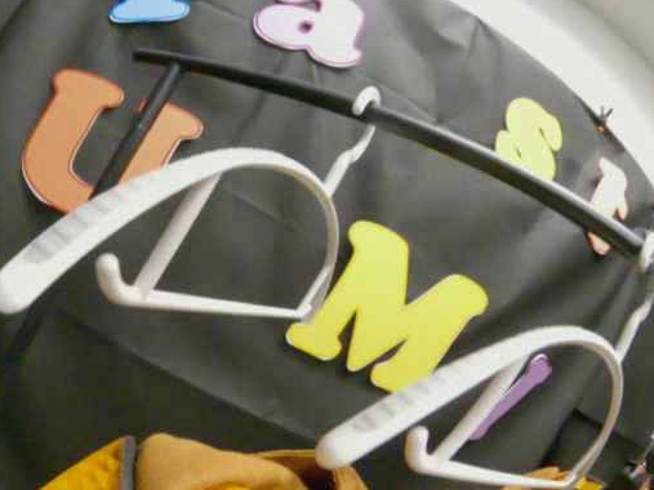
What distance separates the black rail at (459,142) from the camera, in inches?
Its depth is about 10 in.
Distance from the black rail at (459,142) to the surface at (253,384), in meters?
Around 0.60 m, point to point.
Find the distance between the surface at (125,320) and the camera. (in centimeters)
64 cm from the camera.
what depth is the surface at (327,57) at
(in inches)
It's roughly 30 in from the lens.
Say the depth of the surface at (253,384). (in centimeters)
Its depth is about 69 cm.
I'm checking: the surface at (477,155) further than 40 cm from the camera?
No
